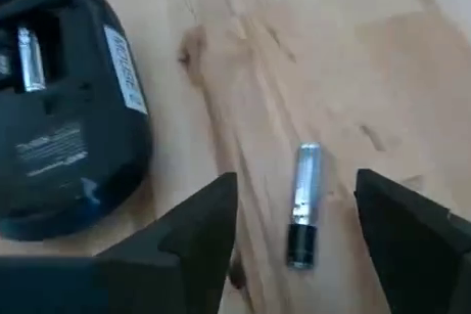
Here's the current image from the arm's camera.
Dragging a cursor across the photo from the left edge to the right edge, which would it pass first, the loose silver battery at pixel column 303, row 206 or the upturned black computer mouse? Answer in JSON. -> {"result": "the upturned black computer mouse"}
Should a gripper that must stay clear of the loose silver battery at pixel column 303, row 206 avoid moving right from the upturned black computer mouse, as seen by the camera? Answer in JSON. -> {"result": "yes"}
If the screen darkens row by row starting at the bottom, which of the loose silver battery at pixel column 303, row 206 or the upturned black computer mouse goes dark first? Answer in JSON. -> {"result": "the loose silver battery"}
